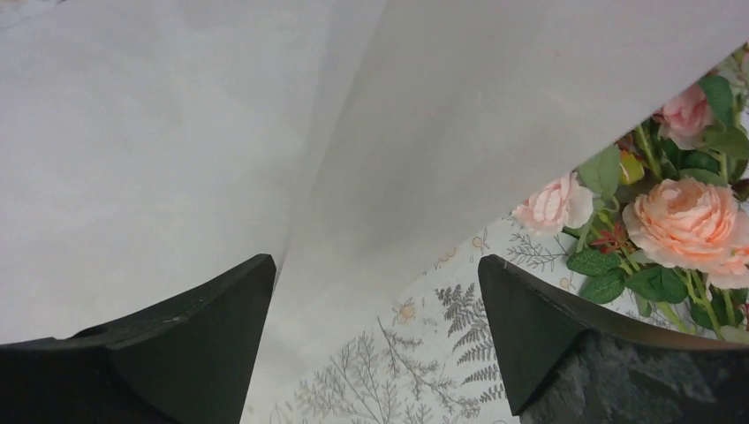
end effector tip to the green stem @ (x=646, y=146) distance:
28.2 centimetres
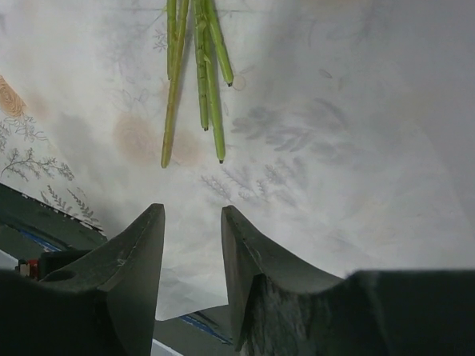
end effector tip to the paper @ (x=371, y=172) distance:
10.4 centimetres
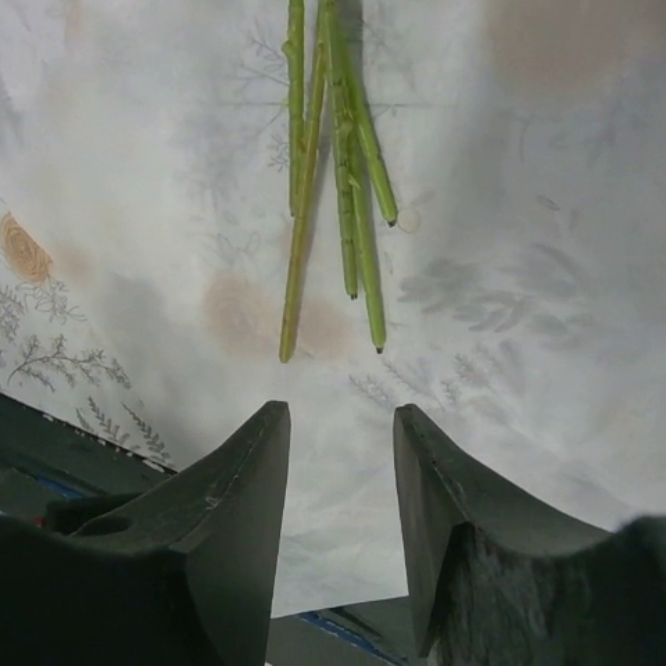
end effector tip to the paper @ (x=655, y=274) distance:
10.7 centimetres
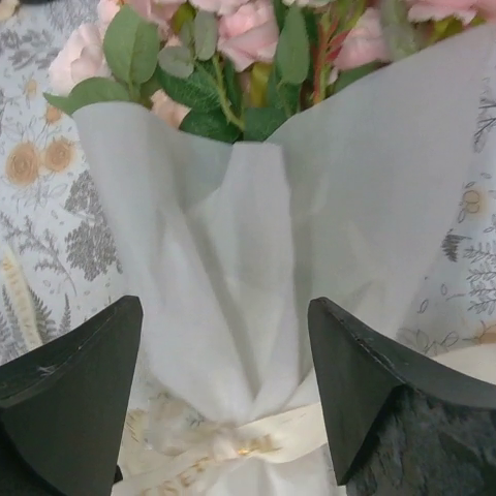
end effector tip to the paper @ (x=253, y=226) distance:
10.4 centimetres
